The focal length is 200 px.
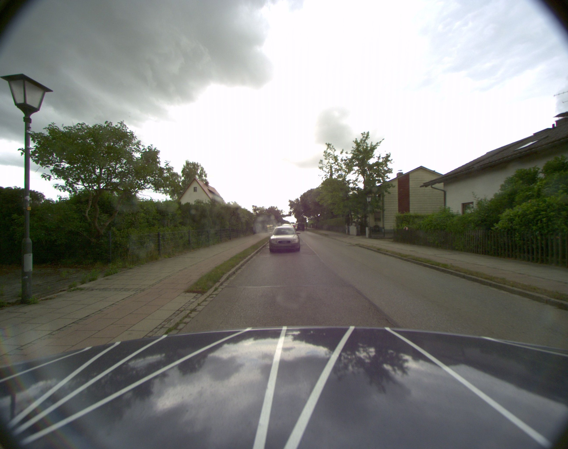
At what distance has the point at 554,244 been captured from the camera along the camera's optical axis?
5.92 meters

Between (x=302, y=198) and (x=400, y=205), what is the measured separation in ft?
108

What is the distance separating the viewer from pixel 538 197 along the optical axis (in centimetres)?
691

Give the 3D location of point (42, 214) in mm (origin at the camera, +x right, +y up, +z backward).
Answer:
(-7079, 348, -5813)

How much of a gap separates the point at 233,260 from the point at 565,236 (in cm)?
1063

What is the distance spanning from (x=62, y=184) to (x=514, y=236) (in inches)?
548

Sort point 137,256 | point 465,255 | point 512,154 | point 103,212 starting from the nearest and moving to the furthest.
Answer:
point 137,256
point 103,212
point 465,255
point 512,154

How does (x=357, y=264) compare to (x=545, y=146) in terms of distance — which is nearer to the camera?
(x=357, y=264)

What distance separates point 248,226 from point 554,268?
23729 mm

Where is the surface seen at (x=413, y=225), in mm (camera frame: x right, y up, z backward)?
(8804, 114, -13673)

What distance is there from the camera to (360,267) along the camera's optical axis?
24.3ft

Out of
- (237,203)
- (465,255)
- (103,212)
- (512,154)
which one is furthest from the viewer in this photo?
(237,203)

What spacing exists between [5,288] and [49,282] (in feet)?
2.25

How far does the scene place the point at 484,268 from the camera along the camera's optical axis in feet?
21.5

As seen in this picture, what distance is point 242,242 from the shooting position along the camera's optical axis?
17.5m

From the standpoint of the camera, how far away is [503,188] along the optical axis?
882 cm

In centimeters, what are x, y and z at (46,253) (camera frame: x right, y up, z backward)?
(-795, -87, -664)

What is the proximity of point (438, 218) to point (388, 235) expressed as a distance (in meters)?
12.8

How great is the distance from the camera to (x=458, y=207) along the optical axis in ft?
48.1

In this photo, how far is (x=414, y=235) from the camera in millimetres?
12593

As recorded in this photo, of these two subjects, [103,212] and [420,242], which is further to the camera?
[420,242]

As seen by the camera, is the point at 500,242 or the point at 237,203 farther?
the point at 237,203

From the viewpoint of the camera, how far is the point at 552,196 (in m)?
6.60
